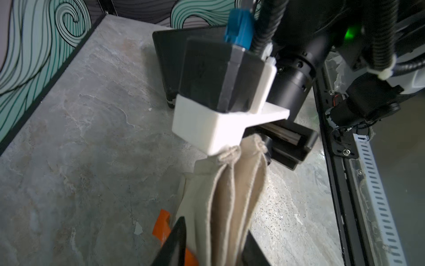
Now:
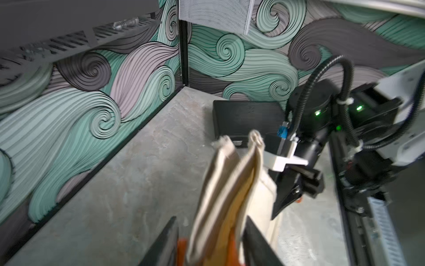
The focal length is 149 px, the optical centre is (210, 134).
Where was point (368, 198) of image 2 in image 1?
[354, 135]
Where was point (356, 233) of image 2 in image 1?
[343, 179]
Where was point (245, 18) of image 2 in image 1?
out of view
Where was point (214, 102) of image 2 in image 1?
[154, 34]
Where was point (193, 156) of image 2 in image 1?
[136, 128]
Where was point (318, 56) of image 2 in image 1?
out of view
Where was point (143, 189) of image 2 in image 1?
[63, 199]
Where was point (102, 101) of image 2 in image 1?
out of view
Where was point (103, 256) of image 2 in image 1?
out of view
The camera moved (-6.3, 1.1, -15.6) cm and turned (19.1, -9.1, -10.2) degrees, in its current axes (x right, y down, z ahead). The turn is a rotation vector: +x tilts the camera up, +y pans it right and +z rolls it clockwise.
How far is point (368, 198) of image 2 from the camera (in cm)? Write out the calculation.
Same point in image 1: (354, 135)
Lens distortion: small, but non-square pixels can throw off triangulation
Estimated depth ≈ 44.5 cm
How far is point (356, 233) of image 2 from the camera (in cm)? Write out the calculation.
Same point in image 1: (343, 179)
Lens distortion: small, but non-square pixels can throw off triangulation
Estimated depth ≈ 39.1 cm
